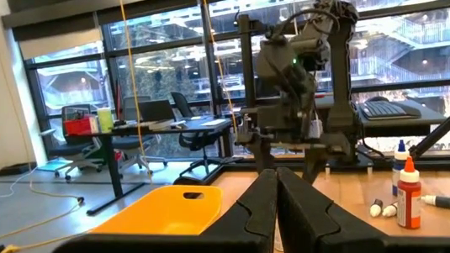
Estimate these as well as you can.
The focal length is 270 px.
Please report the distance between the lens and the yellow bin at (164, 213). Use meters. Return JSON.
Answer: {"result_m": 0.510}
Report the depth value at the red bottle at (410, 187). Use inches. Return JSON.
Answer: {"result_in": 17.1}
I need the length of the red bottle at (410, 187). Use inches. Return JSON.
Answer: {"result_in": 4.6}
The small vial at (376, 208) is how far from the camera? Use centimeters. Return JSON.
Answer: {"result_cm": 49.9}
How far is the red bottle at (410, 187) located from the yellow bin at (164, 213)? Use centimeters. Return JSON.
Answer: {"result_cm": 43.0}
